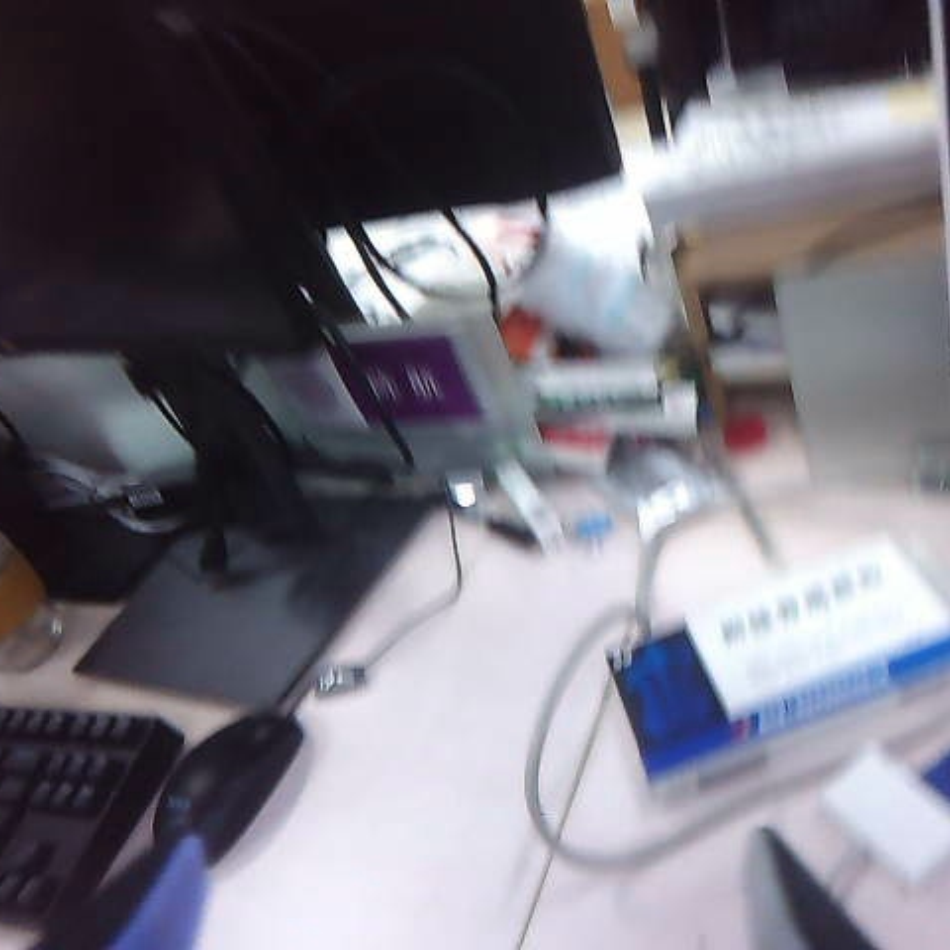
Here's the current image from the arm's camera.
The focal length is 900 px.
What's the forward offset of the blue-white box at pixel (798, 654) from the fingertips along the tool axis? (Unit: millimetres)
331 mm
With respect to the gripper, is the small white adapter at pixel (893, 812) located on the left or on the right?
right
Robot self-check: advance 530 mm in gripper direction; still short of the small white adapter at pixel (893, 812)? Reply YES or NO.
NO
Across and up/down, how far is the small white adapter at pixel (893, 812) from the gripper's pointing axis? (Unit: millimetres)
right: 167 mm / down: 269 mm
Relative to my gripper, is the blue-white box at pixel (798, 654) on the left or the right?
right
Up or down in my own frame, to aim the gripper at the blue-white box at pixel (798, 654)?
down
